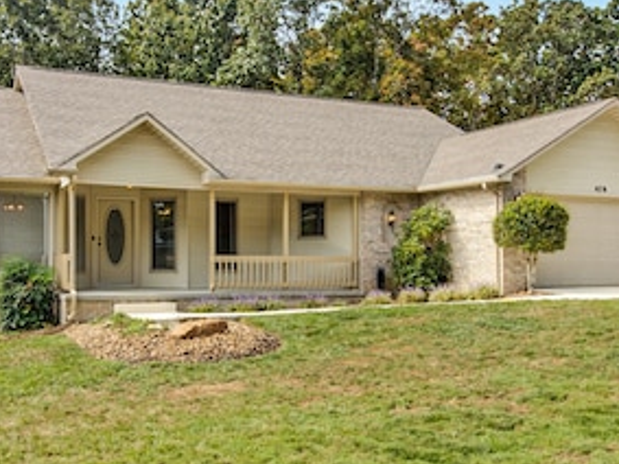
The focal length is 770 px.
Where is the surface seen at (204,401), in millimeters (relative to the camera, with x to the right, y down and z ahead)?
(-1089, 1755, 7798)

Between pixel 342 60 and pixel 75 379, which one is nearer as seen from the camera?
pixel 75 379

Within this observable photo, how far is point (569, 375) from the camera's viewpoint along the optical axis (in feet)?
28.5

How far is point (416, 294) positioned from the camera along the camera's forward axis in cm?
1766

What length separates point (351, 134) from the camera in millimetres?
21272

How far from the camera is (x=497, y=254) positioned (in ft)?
56.9

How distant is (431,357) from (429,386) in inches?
59.2

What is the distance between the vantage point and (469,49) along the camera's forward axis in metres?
35.0

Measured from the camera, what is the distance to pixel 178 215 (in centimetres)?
1797

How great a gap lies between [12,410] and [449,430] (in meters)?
4.39

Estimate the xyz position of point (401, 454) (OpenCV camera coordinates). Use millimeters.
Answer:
(704, 1719, 5886)

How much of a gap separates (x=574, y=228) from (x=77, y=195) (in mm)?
11811

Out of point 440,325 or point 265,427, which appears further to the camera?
point 440,325

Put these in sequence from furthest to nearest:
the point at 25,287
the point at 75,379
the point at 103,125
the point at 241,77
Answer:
the point at 241,77, the point at 103,125, the point at 25,287, the point at 75,379

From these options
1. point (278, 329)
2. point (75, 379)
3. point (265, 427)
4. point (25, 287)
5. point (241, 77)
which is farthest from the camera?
point (241, 77)

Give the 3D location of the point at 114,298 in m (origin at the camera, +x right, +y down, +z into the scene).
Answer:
(-3.89, 1.34, 15.07)

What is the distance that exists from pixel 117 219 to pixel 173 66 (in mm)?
15345

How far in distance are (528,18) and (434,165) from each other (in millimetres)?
26345

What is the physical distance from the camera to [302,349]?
10.6m

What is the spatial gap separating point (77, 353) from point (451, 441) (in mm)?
6490

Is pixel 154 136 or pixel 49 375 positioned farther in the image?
pixel 154 136

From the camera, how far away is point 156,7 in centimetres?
3267

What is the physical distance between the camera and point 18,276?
48.1ft
